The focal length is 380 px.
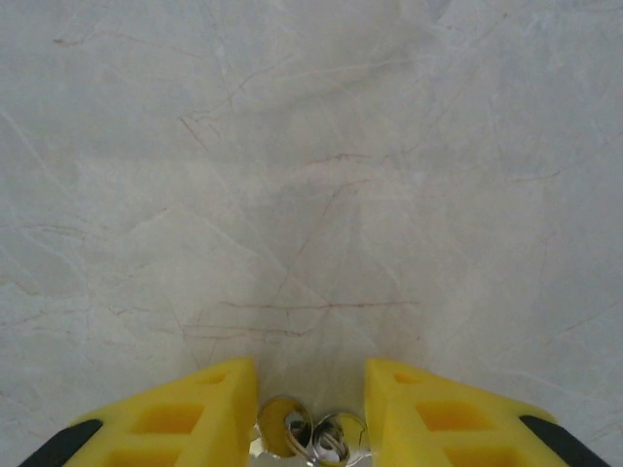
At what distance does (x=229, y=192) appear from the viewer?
9.2 centimetres

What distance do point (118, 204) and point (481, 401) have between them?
0.291 feet

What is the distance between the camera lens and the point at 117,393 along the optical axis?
93 millimetres

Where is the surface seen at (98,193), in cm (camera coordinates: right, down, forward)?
(-5.0, -1.0, 9.2)

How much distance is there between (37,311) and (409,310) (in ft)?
0.298

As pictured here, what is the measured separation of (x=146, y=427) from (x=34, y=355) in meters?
0.046

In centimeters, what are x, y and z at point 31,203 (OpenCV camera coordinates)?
(-6.7, -0.8, 9.2)

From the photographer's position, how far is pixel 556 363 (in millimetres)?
95

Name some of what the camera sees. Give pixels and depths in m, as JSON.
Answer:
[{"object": "key", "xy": [291, 433], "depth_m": 0.092}]

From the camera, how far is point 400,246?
0.306 feet

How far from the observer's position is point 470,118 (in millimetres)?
93

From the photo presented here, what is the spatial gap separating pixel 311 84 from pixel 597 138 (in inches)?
2.83

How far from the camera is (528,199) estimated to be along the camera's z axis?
0.307ft

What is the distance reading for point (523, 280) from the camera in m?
0.094

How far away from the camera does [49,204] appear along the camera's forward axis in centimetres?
9.2
